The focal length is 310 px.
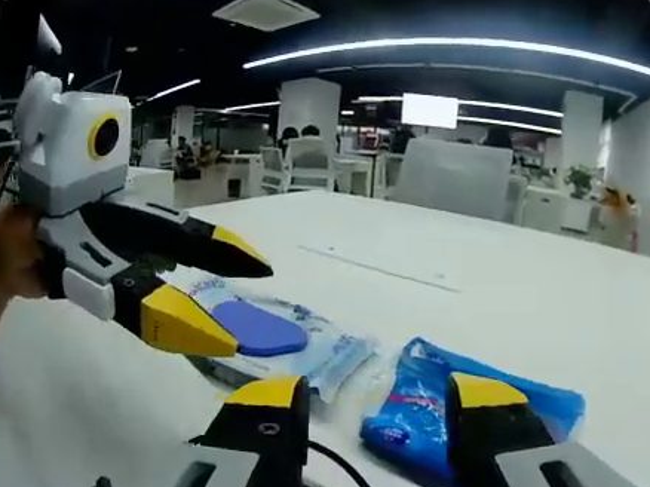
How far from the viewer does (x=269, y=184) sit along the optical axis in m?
3.602

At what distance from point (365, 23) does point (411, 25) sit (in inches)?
22.46

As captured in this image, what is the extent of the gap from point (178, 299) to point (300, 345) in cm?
17.5

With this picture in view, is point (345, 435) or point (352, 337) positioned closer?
point (345, 435)

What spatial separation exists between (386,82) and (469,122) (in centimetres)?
158.5

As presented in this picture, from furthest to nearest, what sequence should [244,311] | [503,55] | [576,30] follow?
[503,55] → [576,30] → [244,311]

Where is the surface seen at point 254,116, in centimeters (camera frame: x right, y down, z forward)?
(-125.3, -213.2, 500.5)

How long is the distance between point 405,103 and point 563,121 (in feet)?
10.337

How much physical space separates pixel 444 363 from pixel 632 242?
2836mm

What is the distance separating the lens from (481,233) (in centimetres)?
72.8

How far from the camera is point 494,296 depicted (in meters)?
0.390

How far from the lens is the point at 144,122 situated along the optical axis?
15.431 ft

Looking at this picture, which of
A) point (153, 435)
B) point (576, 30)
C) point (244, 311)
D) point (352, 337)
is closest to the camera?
point (153, 435)

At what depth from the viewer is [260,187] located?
12.701 ft

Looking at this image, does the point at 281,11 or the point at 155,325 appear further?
the point at 281,11

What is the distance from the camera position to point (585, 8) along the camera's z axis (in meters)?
1.562

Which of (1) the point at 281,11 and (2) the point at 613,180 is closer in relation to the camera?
(1) the point at 281,11

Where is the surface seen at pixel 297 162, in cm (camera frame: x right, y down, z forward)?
(-27.8, -78.3, 301.4)

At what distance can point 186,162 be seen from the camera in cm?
498.7

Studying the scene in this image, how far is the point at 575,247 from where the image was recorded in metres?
0.644

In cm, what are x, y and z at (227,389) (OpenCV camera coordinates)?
(-8.1, 11.6, 22.6)

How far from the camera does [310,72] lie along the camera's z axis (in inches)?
193.35

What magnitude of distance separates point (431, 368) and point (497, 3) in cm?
352.7
